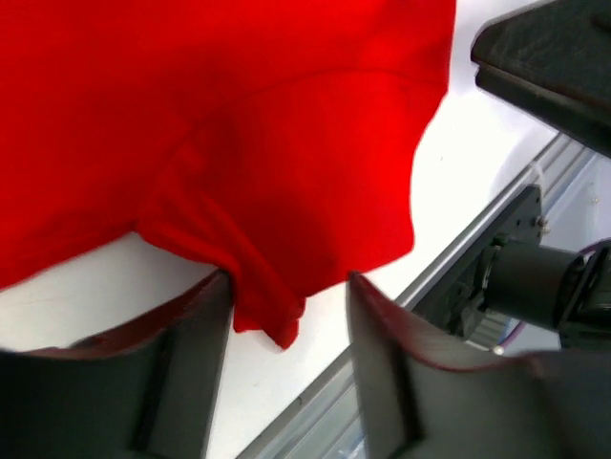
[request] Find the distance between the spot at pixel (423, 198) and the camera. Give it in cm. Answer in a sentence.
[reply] The spot at pixel (423, 198) appears at a camera distance of 25.2 cm.
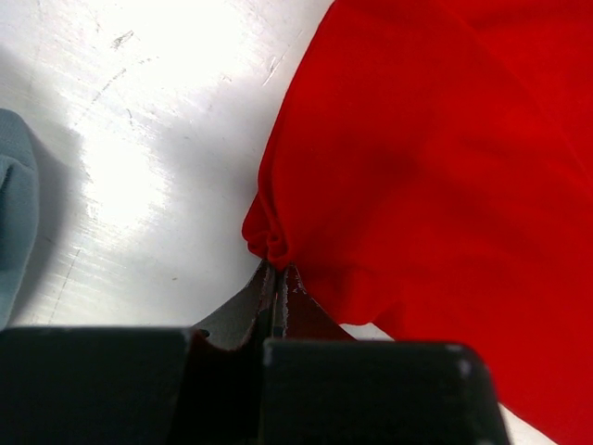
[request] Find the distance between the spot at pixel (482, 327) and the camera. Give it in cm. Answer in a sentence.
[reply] The spot at pixel (482, 327) appears at a camera distance of 19.7 cm.
